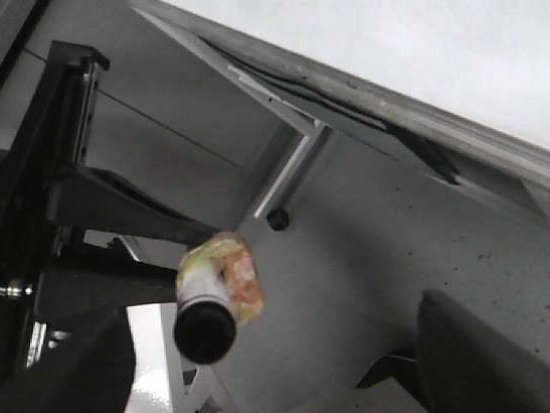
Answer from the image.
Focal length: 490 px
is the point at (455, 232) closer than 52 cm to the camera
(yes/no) no
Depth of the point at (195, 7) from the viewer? 44.4 cm
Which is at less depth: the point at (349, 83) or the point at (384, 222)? the point at (349, 83)
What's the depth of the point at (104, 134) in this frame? 106.4 cm
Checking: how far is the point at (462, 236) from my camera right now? 110.3 cm
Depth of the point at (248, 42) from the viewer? 39.1 cm
